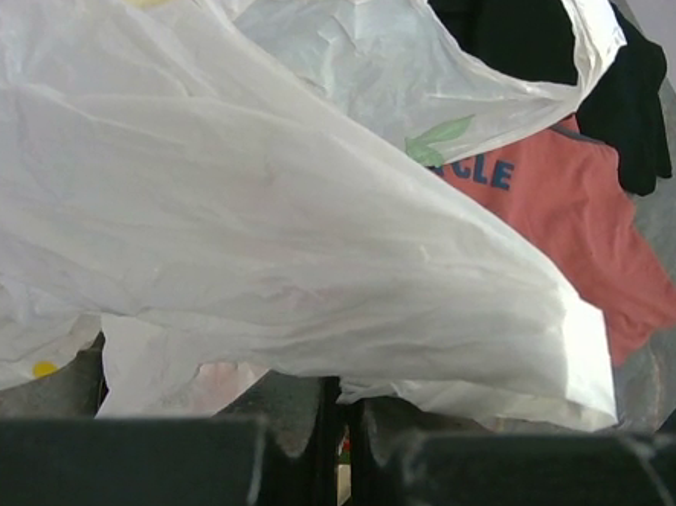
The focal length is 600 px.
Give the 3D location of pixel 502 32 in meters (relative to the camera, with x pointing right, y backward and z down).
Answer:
(0.158, -0.565, -0.212)

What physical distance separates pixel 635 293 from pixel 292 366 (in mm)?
539

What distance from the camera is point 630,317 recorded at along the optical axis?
55.2 cm

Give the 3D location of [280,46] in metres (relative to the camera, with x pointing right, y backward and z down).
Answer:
(-0.036, -0.365, -0.127)

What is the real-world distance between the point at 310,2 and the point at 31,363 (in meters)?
0.25

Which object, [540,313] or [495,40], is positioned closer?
[540,313]

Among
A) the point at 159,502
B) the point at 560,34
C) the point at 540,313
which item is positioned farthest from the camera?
the point at 560,34

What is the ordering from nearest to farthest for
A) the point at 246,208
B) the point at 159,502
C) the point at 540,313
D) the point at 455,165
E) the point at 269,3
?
1. the point at 159,502
2. the point at 540,313
3. the point at 246,208
4. the point at 269,3
5. the point at 455,165

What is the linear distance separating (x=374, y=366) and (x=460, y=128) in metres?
0.30

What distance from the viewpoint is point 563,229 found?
0.53 metres

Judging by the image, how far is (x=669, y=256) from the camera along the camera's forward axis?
64.8 centimetres

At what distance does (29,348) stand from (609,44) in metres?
0.33

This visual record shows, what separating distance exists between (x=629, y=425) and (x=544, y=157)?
0.870 ft

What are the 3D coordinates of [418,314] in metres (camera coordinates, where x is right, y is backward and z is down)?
(0.013, -0.094, 0.010)

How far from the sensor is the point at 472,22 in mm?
561

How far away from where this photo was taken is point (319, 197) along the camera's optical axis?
10.6cm

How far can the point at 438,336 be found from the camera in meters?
0.09

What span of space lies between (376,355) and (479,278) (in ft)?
0.07

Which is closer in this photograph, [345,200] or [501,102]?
[345,200]

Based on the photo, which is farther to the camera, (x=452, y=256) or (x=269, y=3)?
(x=269, y=3)

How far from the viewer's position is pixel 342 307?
3.97 inches

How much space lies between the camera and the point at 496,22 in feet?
1.85

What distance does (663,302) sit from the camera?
567 mm
